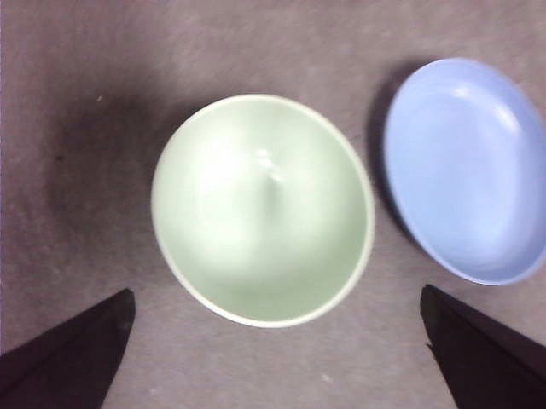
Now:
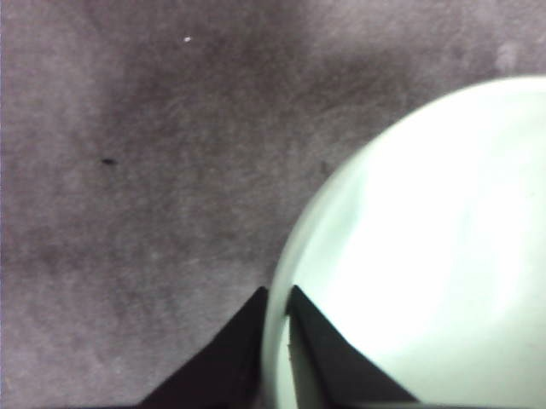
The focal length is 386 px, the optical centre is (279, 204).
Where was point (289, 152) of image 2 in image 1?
[160, 150]
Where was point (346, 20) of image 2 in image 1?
[182, 87]
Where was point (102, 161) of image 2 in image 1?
[56, 158]
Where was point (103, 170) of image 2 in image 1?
[57, 163]
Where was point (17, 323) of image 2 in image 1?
[8, 248]
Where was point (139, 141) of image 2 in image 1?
[76, 147]
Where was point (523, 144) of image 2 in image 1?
[271, 134]
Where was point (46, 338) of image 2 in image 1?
[25, 256]
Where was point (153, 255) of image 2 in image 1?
[87, 206]
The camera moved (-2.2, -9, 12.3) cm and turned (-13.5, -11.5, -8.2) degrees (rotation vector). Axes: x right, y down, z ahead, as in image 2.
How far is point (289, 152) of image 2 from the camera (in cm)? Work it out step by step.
In image 1: (160, 150)
Lens distortion: small
With the camera's turn undone = (160, 150) rotated by (13.5, 11.5, 8.2) degrees = (252, 45)
Disparity in y = 45 - 152 = -107 px
Pixels from centre = 45 - 204 = -159 px
Depth = (focal length · move down - pixels from centre · move ahead) / disparity = (386 · (-9) - (-159) · 12.3) / (-107) = (-3474 - (-1955.7)) / (-107) = -1518.3 / (-107) = 14.2 cm
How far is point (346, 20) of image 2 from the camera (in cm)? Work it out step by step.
In image 1: (182, 87)
Lens distortion: small
With the camera's turn undone = (182, 87) rotated by (13.5, 11.5, 8.2) degrees = (281, -26)
Disparity in x = 281 - 346 = -65 px
Pixels from centre = 281 - 279 = 2 px
Depth = (focal length · move right - pixels from centre · move ahead) / disparity = (386 · (-2.2) - 2 · 12.3) / (-65) = (-849.2 - 24.6) / (-65) = -873.8 / (-65) = 13.4 cm
